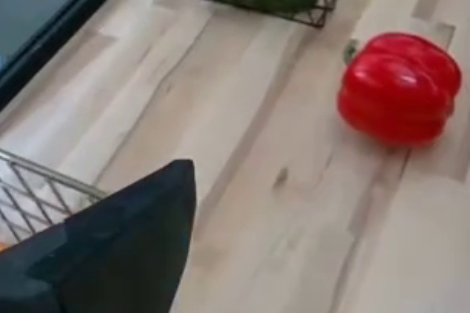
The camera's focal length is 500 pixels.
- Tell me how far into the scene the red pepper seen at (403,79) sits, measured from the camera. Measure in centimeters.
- Roughly 34.1 centimeters.
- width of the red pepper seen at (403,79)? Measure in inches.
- About 3.1 inches, judging by the image.
